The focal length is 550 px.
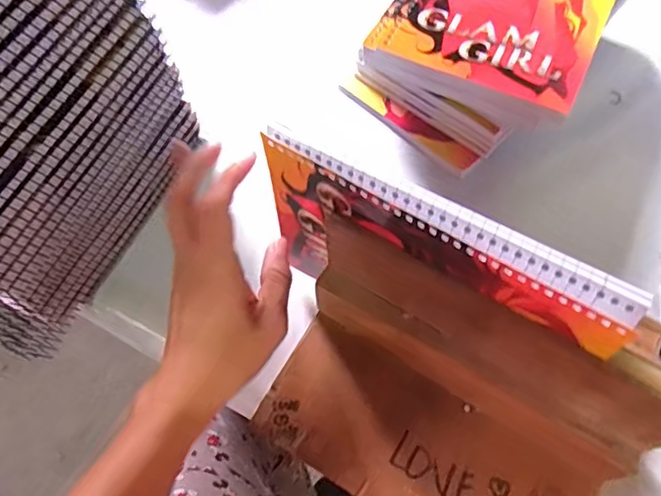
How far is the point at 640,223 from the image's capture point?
429 mm

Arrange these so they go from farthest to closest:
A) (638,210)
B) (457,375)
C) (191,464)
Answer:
(191,464) > (638,210) > (457,375)

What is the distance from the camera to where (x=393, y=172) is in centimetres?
45.2

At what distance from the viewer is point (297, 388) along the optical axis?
1.216 ft

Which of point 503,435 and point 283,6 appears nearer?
point 503,435

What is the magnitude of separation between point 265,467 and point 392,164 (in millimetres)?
373

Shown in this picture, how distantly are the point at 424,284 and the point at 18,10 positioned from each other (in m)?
0.25

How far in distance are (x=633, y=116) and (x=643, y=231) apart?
4.47 inches

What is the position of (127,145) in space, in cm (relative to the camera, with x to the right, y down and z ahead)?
(-14.3, -7.3, 39.3)

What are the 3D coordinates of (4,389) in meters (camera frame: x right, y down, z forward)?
(-0.696, 0.301, 1.216)

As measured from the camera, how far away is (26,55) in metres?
0.29

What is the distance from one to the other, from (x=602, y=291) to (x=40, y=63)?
30.8 centimetres

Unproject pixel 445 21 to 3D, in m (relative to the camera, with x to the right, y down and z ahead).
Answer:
(0.088, -0.173, 0.413)

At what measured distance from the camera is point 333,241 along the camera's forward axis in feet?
1.07

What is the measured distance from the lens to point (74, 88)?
33.0cm

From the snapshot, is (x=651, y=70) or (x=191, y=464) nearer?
(x=651, y=70)

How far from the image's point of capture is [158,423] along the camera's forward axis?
1.005 ft

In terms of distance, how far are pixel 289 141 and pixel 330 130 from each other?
19.0cm

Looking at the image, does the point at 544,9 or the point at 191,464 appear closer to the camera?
the point at 544,9

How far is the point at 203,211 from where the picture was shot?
0.30 m

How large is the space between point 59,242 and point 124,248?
3.00 inches

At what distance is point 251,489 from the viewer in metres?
0.57

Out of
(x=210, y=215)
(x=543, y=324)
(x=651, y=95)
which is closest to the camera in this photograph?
(x=543, y=324)
